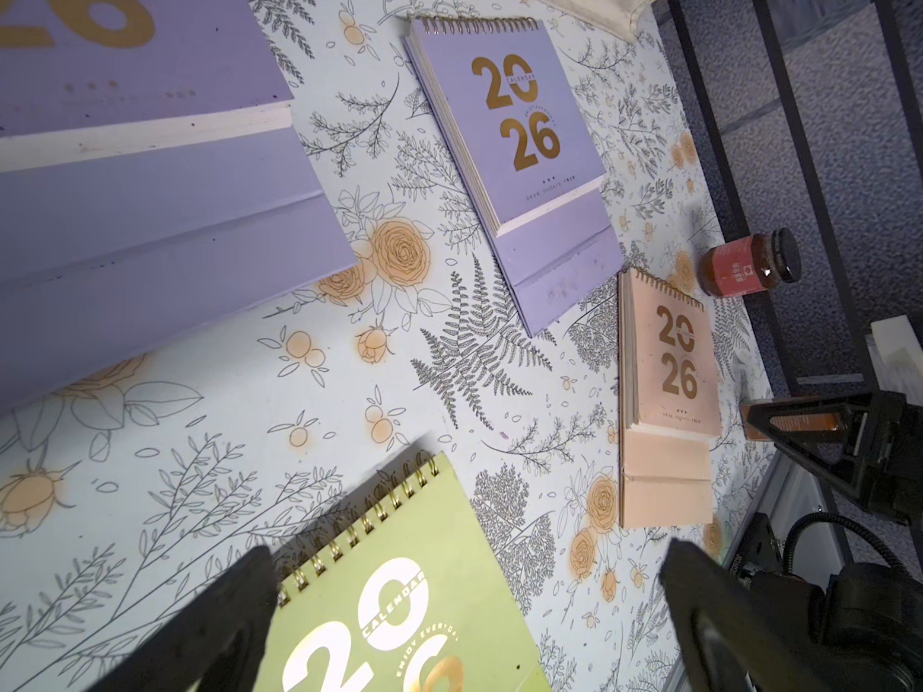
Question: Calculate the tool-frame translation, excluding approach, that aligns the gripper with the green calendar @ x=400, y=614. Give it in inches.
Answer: Shift 1.3 inches left and 4.5 inches down.

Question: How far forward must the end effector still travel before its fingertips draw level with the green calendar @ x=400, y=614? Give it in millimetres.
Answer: 55 millimetres ahead.

